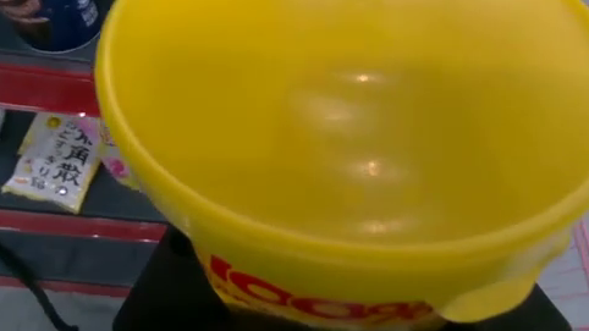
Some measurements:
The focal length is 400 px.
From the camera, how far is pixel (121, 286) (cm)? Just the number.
103.6
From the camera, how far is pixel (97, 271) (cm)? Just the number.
103.7
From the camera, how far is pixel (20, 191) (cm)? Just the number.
67.3
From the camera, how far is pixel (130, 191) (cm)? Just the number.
71.2
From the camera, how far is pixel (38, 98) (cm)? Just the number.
33.3
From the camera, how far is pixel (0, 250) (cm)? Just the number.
102.9
